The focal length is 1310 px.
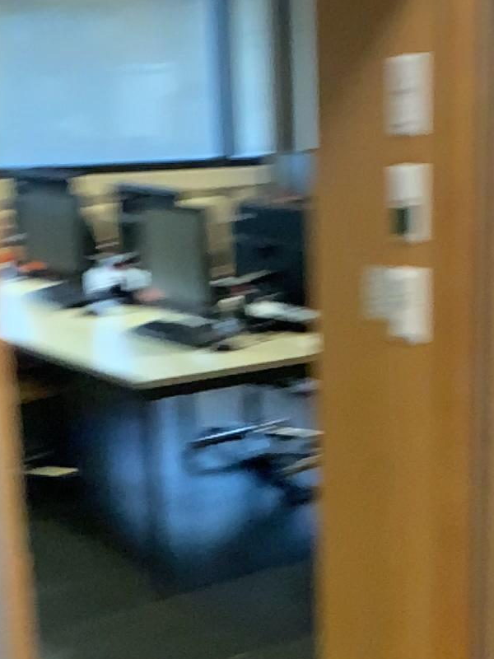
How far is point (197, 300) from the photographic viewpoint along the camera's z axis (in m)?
4.64

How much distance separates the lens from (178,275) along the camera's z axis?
181 inches

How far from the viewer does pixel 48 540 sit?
4.83 metres

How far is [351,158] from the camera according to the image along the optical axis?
2.64 metres

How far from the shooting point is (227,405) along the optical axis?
462 cm

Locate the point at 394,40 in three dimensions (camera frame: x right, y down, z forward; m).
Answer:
(0.28, -0.54, 2.51)

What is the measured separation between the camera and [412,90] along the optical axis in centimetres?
247

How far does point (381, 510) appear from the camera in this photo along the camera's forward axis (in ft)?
8.90

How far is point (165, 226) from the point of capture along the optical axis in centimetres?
462

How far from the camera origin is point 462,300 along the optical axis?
93.3 inches
